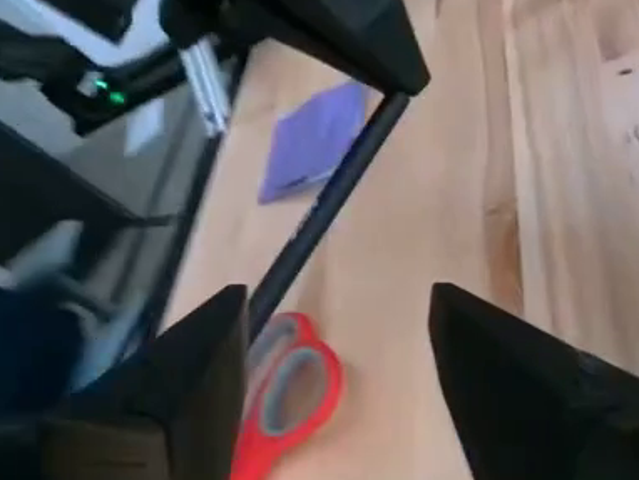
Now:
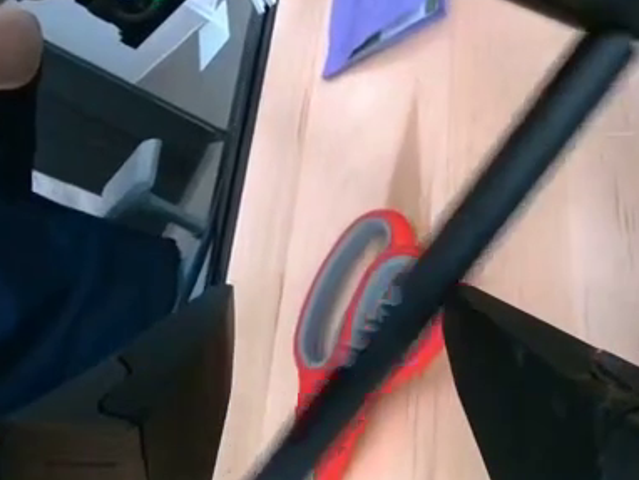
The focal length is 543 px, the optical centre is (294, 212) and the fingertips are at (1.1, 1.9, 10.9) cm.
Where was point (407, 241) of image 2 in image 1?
[313, 338]
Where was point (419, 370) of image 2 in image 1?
[319, 430]
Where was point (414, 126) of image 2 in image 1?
[323, 252]
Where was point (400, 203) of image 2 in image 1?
[306, 308]
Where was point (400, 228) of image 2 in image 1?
[306, 327]
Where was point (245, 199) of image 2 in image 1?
[178, 295]
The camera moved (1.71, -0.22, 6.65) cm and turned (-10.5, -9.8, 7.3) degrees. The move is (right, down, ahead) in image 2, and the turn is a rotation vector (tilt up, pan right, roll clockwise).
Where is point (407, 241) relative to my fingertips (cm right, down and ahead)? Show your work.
In image 1: (313, 338)
Lens distortion: small
With the camera's turn undone = (313, 338) rotated by (10.5, 9.8, -7.3) degrees = (416, 229)
Shift in y = 229 − 241 = -12 px
Pixels from centre = 229 − 212 = 17 px
Depth = (focal length × move down − pixels from centre × move ahead) ÷ shift = (543 × (-0.22) − 17 × 6.65) ÷ (-12) = (-119.46 − 113.05) ÷ (-12) = -232.51 ÷ (-12) = 19.4 cm
Right of the camera = (x − centre x) × depth ÷ focal length = (407 − 294) × 19.4 ÷ 543 = 4.0 cm
Down from the camera = (y − centre y) × depth ÷ focal length = (241 − 212) × 19.4 ÷ 543 = 1.0 cm
Offset = (right, down, depth) − fingertips = (4.0, 1.0, 19.4) − (1.1, 1.9, 10.9) = (2.9, -0.9, 8.5) cm
Would the fingertips close on that exact spot? no
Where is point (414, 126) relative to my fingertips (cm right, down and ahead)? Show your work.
In image 1: (323, 252)
Lens distortion: small
With the camera's turn undone = (323, 252) rotated by (10.5, 9.8, -7.3) degrees = (417, 142)
Shift in y = 142 − 126 = 16 px
Pixels from centre = 142 − 212 = -70 px
Depth = (focal length × move down − pixels from centre × move ahead) ÷ shift = (543 × (-0.22) − (-70) × 6.65) ÷ 16 = (-119.46 − (-465.5)) ÷ 16 = 346.04 ÷ 16 = 21.6 cm
Right of the camera = (x − centre x) × depth ÷ focal length = (414 − 294) × 21.6 ÷ 543 = 4.8 cm
Down from the camera = (y − centre y) × depth ÷ focal length = (126 − 212) × 21.6 ÷ 543 = -3.4 cm
Offset = (right, down, depth) − fingertips = (4.8, -3.4, 21.6) − (1.1, 1.9, 10.9) = (3.7, -5.3, 10.7) cm
Would the fingertips close on that exact spot? no
